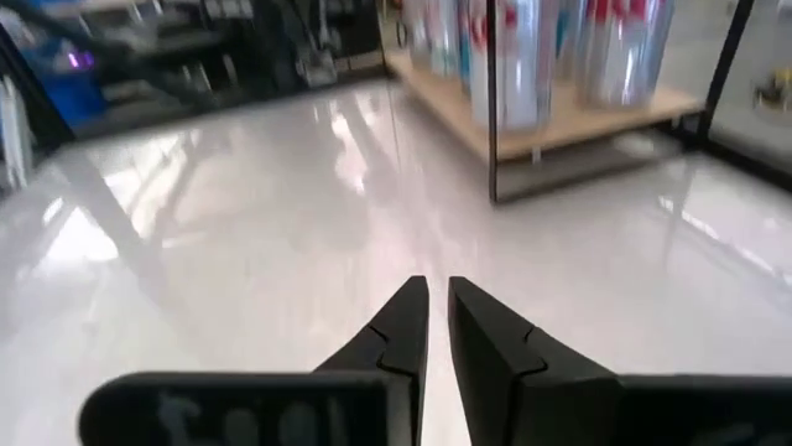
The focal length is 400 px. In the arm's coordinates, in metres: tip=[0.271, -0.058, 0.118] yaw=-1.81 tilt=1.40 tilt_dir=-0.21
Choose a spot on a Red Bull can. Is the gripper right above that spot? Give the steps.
Red Bull can: at (524, 82)
Where the gripper would land: below the picture
Error right in the picture: about 0.083 m
Error up in the picture: about 0.237 m
Picture right, in the arm's axes = (cos(yaw), sin(yaw)) = (cos(-1.81), sin(-1.81)) = (-0.237, -0.972)
Picture up, in the arm's axes = (-sin(yaw), cos(yaw)) = (0.972, -0.237)
Move = error right * picture right + error up * picture up = 0.083 * (-0.237, -0.972) + 0.237 * (0.972, -0.237) = (0.211, -0.137) m
Target = tip + move = (0.271, -0.058) + (0.211, -0.137) = (0.482, -0.195) m
Length of the move = sqrt(0.211^2 + (-0.137)^2) = 0.252 m
Lined up (within 0.02 m)? 0.252 >= 0.02, so no
